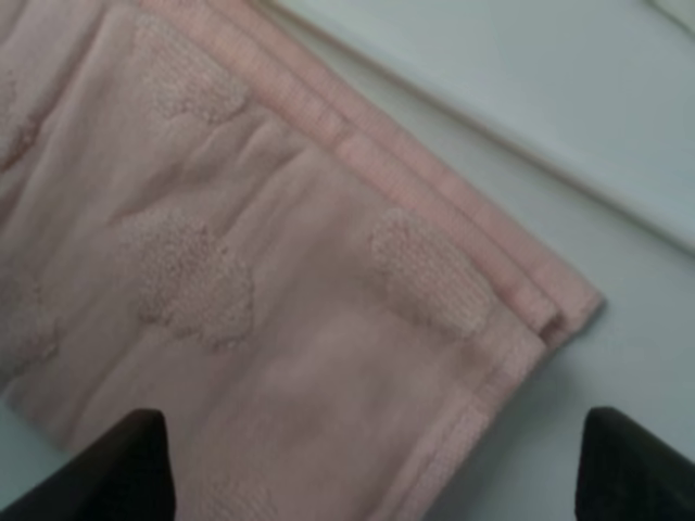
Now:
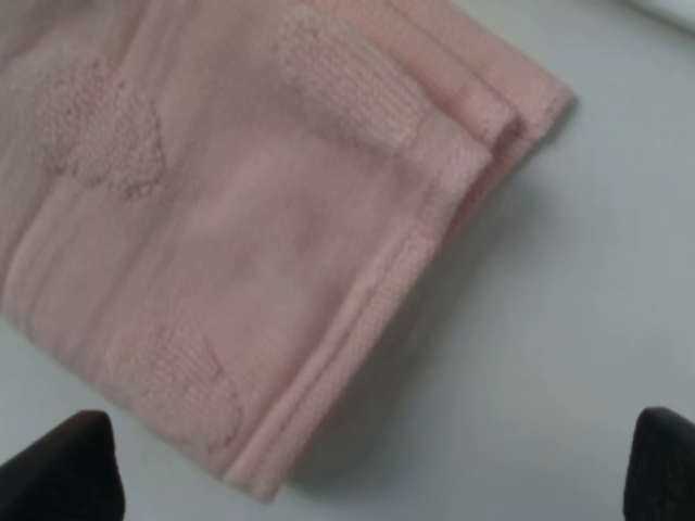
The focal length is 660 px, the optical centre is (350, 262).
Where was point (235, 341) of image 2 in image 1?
[297, 494]
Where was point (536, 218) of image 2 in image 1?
[570, 401]
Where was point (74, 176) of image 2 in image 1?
[166, 326]
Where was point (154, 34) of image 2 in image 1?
[260, 213]
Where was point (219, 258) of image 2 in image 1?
[292, 413]
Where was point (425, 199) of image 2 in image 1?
[488, 378]
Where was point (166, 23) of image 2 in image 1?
[272, 205]
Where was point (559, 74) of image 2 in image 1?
[592, 281]
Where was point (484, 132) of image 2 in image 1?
[532, 323]
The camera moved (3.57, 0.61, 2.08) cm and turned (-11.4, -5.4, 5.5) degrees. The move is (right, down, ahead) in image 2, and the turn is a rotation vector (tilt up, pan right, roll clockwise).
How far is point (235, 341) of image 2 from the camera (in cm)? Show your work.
Same point in image 1: (297, 494)
Lens distortion: small
Without the rotation = (297, 494) rotated by (11.4, 5.4, -5.5) degrees = (376, 355)
Shift in x = 376 - 235 = 141 px
Pixels from centre = 376 - 350 = 26 px
Depth = (focal length × move right - pixels from centre × move ahead) / shift = (660 × 3.57 - 26 × 2.08) / 141 = (2356.2 - 54.08) / 141 = 2302.12 / 141 = 16.3 cm
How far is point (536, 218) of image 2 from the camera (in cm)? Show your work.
Same point in image 1: (570, 401)
Lens distortion: small
Without the rotation = (570, 401) rotated by (11.4, 5.4, -5.5) degrees = (643, 245)
Shift in x = 643 - 536 = 107 px
Pixels from centre = 643 - 350 = 293 px
Depth = (focal length × move right - pixels from centre × move ahead) / shift = (660 × 3.57 - 293 × 2.08) / 107 = (2356.2 - 609.44) / 107 = 1746.76 / 107 = 16.3 cm
